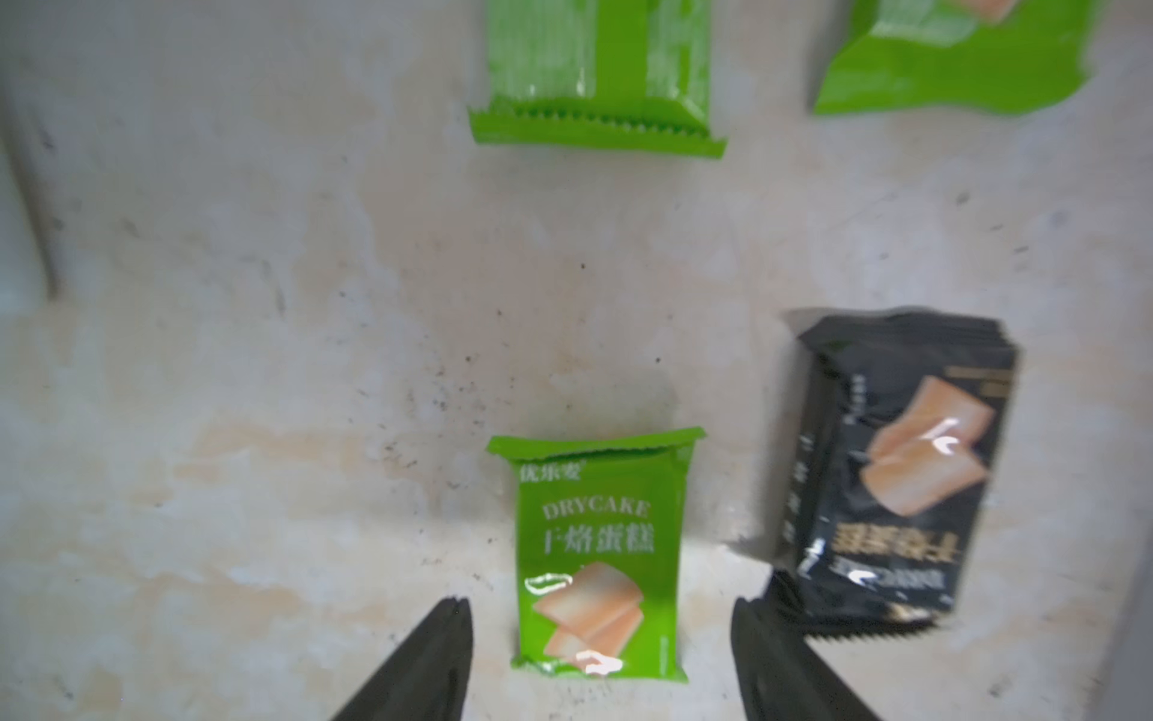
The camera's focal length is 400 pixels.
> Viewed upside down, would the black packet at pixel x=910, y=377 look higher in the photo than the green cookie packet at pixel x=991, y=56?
yes
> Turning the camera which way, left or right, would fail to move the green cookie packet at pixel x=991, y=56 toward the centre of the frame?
left
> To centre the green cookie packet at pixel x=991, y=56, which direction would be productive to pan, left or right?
right
